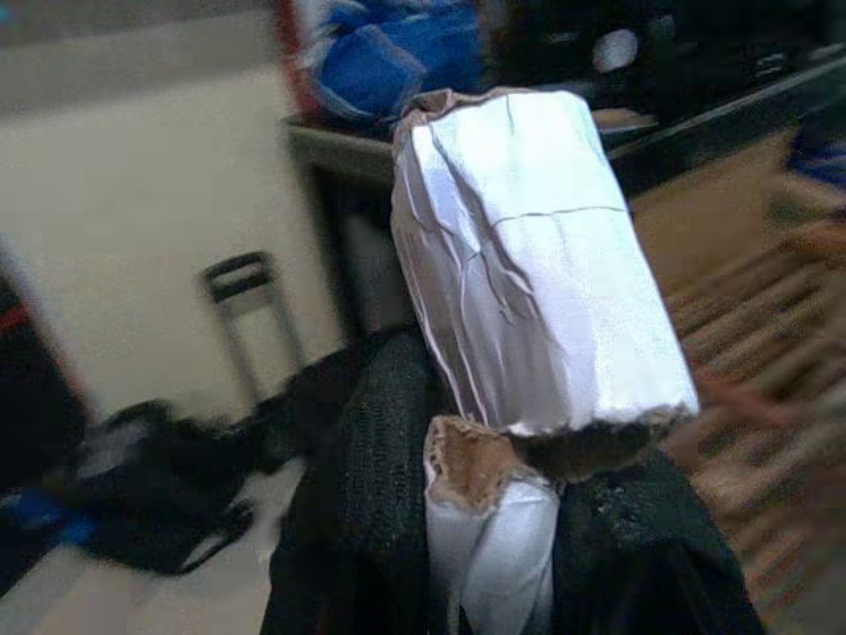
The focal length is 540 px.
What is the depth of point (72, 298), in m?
0.976
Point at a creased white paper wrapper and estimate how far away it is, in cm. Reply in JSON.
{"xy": [538, 304], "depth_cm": 6.1}
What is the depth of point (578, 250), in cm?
6.3
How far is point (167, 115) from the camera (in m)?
0.959
